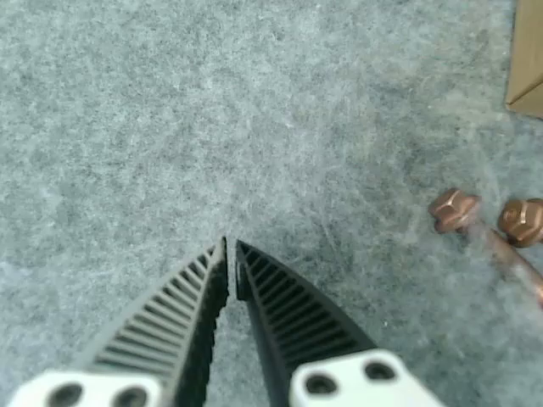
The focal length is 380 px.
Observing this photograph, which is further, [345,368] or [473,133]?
[473,133]

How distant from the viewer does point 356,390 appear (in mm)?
69

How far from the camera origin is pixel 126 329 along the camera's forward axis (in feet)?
0.293

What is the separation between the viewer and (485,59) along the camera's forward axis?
17.2 cm

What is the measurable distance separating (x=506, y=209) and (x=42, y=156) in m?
0.201

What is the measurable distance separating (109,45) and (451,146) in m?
0.163

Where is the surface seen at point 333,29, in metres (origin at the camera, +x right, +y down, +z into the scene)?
(0.029, -0.082, 0.177)

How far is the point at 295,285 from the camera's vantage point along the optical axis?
0.104m

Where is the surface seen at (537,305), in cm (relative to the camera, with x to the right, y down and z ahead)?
(10.6, 3.9, 15.2)

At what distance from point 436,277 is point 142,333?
118 millimetres

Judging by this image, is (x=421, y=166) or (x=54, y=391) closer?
(x=54, y=391)

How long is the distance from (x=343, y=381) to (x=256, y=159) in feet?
0.372

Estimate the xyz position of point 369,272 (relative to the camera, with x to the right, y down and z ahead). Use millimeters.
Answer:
(41, 27, 158)

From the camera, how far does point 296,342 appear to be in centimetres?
8.6

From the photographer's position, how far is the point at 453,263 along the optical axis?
15.7 centimetres

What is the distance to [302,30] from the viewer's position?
178 mm

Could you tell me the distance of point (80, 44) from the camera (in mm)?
182

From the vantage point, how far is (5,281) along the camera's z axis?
0.540 feet

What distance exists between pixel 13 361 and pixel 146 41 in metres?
0.152

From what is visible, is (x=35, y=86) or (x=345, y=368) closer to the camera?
(x=345, y=368)

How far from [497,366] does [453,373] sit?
1.7cm
